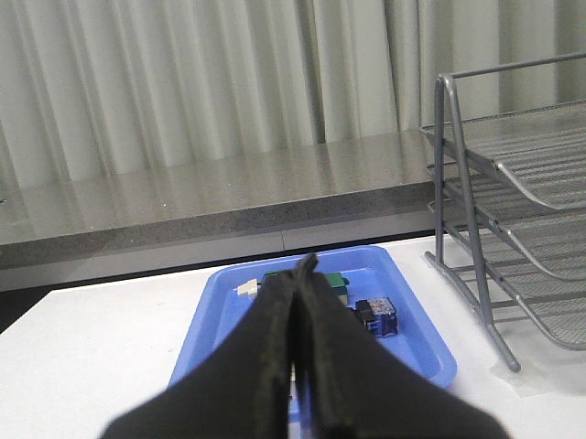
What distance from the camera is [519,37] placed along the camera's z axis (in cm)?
120.0

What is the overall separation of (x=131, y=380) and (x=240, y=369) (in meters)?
0.491

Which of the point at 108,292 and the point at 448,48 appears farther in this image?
the point at 448,48

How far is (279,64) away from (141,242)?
2.238 feet

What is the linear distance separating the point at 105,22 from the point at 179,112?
0.949 feet

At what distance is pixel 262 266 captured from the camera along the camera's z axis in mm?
668

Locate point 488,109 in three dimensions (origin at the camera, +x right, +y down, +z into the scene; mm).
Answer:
(537, -247, 1245)

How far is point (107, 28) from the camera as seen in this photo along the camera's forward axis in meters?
1.192

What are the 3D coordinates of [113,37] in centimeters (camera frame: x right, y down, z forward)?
(-47.6, -42.8, 120.0)

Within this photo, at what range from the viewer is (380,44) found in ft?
3.902

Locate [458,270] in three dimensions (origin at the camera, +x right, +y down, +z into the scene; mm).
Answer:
(216, 93, 592)

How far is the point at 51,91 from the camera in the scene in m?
1.204

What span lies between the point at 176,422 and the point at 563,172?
0.484 m

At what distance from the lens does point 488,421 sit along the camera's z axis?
2.37 inches

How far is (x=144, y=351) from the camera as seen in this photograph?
549 millimetres

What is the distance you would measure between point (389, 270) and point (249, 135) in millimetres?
797

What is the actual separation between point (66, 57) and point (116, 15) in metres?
0.175

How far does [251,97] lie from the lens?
48.83 inches

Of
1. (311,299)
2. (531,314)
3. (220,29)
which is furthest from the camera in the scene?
(220,29)

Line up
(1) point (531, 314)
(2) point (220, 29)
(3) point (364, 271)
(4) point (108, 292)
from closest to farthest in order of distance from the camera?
1. (1) point (531, 314)
2. (3) point (364, 271)
3. (4) point (108, 292)
4. (2) point (220, 29)

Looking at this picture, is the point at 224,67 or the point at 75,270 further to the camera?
the point at 224,67

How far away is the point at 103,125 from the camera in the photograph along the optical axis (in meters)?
1.263

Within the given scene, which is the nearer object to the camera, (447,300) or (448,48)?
(447,300)
